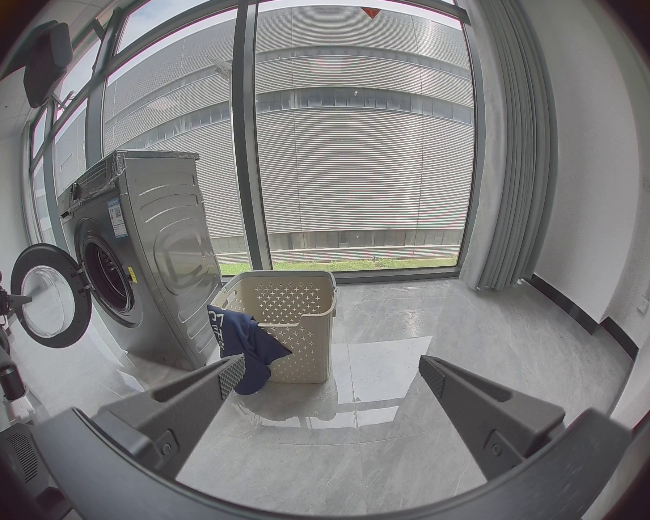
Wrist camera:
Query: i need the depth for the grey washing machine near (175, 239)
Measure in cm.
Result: 54.8
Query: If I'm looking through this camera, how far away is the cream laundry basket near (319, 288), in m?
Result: 0.697
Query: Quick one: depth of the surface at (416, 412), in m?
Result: 0.467
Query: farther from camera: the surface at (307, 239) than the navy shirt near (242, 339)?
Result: Yes
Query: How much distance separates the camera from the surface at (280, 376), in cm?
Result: 58.6
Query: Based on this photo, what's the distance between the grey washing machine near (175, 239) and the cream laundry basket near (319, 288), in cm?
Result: 55.1
